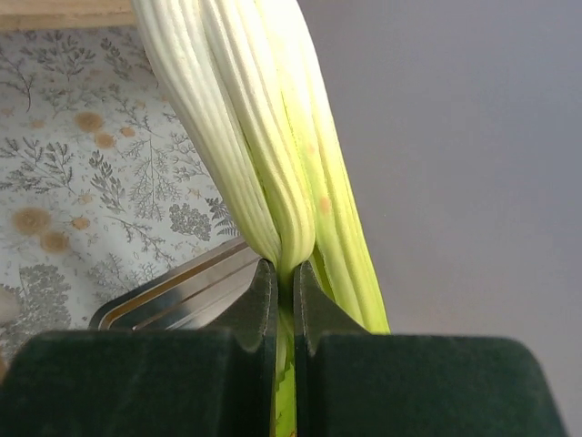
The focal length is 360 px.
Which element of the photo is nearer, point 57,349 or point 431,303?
point 57,349

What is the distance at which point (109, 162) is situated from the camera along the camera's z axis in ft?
1.73

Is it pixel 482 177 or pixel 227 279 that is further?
pixel 227 279

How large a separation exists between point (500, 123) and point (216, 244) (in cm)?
39.7

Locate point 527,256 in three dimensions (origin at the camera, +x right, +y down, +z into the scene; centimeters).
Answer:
(27.4, 3.9, 41.0)

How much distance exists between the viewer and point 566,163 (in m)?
0.35

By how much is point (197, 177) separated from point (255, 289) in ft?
1.64

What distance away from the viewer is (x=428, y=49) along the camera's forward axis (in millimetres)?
402

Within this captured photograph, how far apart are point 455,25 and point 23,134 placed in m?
0.57

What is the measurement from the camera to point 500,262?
43.6 centimetres

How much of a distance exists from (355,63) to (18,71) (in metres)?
0.50

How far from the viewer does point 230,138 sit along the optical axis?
120mm

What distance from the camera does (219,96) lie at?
0.382 ft

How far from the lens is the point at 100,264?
17.95 inches

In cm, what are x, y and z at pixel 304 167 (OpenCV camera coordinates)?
(0.5, -2.0, 13.0)

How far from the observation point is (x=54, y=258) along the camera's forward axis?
17.21 inches

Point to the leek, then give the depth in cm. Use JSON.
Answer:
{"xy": [255, 137], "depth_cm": 12.0}
